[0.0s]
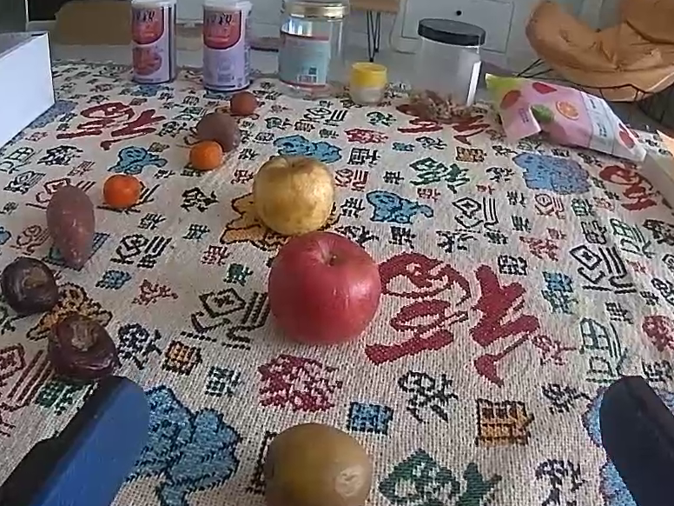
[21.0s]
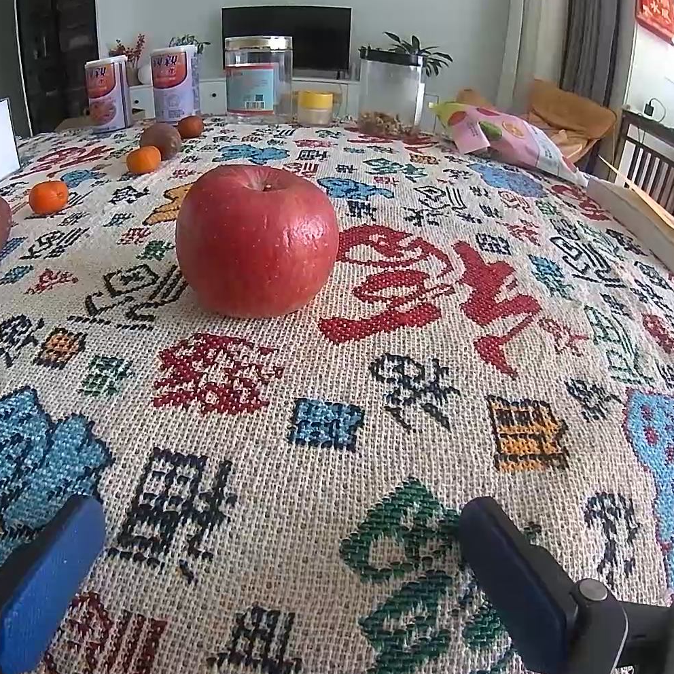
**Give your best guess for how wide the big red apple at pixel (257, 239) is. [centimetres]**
6.2 cm

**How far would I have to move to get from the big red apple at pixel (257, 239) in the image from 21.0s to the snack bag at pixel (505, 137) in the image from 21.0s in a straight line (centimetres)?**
43.1 cm

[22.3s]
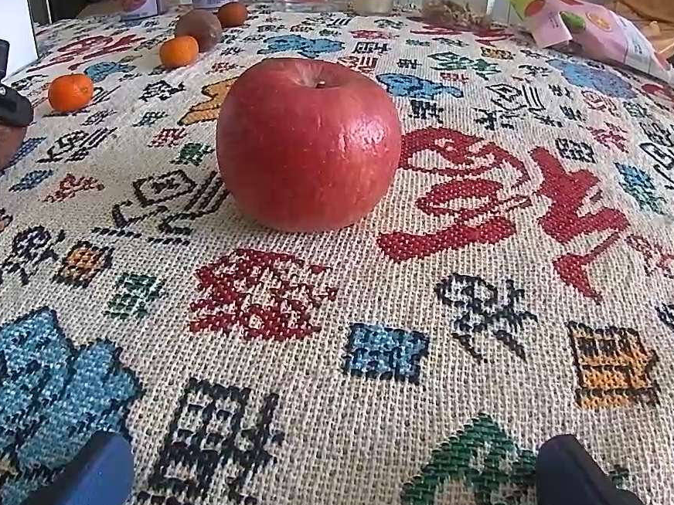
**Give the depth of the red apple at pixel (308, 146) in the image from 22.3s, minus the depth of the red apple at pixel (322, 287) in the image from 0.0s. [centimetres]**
-14.9 cm

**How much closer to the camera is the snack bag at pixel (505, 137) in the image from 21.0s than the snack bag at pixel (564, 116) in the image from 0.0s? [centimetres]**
22.8 cm

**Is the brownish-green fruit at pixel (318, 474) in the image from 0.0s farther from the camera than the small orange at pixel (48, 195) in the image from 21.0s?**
no

